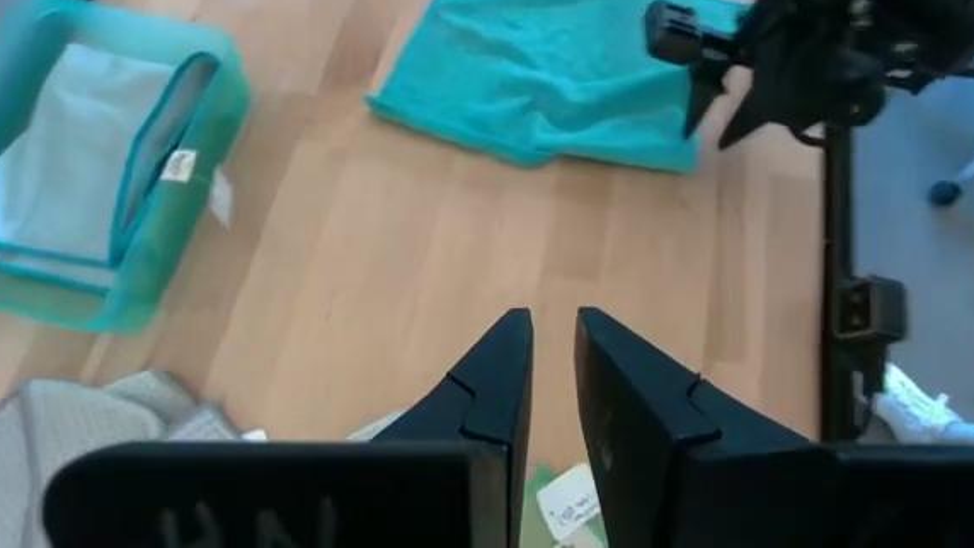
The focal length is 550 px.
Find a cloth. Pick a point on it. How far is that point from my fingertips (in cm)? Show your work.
Where the fingertips would meet: at (551, 343), depth ≈ 11.0 cm
Cloth: at (50, 205), depth ≈ 44.6 cm
Ahead = object depth - fingertip depth = 44.6 - 11.0 = 33.6 cm
Right of the fingertips ≈ -37.9 cm
Down from the fingertips ≈ -5.3 cm
Straight-line distance = √(ahead² + right² + down²) = √(33.6² + (-37.9)² + (-5.3)²) = 50.9 cm
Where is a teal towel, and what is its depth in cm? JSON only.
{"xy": [527, 80], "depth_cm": 51.3}
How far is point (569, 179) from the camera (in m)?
0.489
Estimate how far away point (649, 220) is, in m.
0.479
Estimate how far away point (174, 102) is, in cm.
43.0
